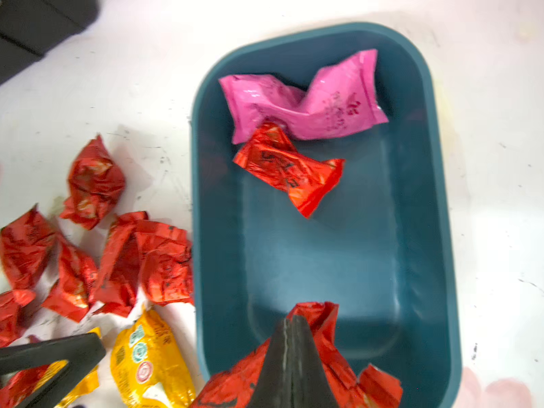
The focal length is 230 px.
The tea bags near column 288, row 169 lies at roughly 19.4 centimetres from the camera.
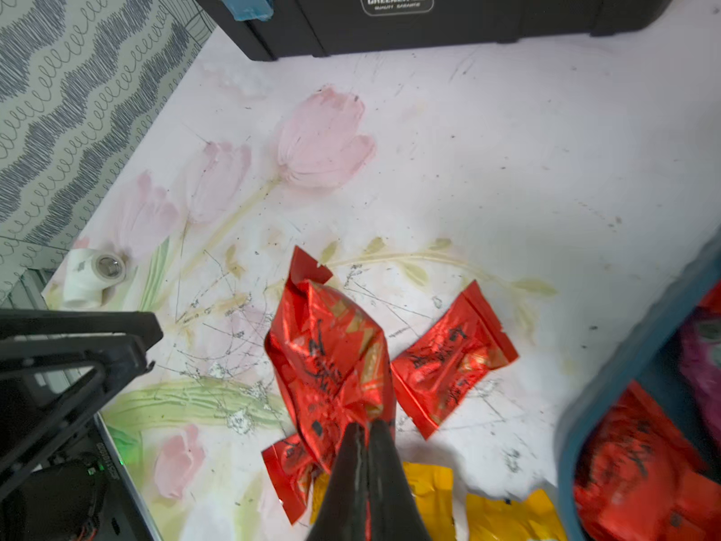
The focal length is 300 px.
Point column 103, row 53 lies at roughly 36.8 centimetres from the camera.
